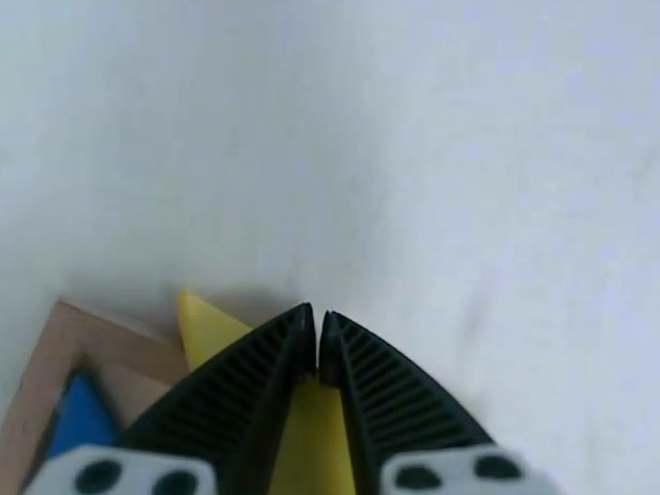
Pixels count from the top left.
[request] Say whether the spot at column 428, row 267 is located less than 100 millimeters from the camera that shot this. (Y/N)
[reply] N
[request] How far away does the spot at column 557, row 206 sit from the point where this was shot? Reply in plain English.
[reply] The spot at column 557, row 206 appears at a camera distance of 152 millimeters.
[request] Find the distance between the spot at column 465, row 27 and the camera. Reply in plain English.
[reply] Along the camera's viewing axis, the spot at column 465, row 27 is 144 millimeters out.
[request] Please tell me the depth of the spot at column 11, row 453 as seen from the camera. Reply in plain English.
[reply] From where the picture was taken, the spot at column 11, row 453 is about 133 millimeters away.
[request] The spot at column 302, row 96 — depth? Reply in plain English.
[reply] The distance from the camera to the spot at column 302, row 96 is 145 millimeters.
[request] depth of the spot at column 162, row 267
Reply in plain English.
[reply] The spot at column 162, row 267 has a depth from the camera of 147 millimeters.
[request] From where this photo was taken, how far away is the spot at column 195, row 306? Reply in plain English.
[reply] The estimated depth of the spot at column 195, row 306 from the camera is 132 millimeters.
